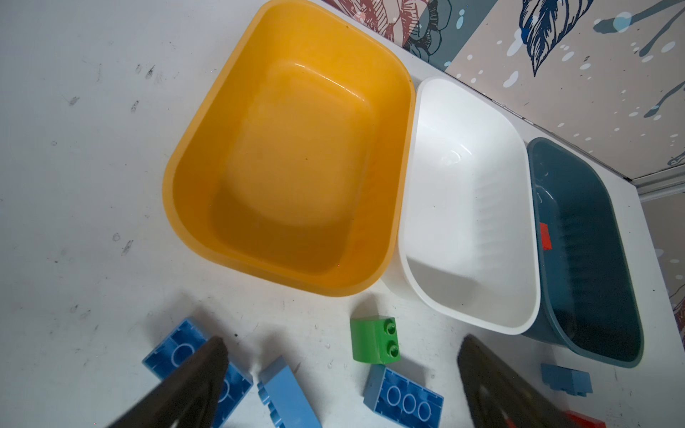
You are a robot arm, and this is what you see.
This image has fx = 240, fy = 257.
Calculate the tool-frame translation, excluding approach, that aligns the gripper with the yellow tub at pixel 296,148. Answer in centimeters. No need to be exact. 4 cm to the left / 3 cm up.
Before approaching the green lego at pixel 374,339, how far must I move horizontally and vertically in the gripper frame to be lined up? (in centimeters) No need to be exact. 3 cm to the right / 10 cm down.
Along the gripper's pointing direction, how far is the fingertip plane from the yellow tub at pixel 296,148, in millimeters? 193 mm.
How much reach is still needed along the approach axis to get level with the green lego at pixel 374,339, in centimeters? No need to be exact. 8 cm.
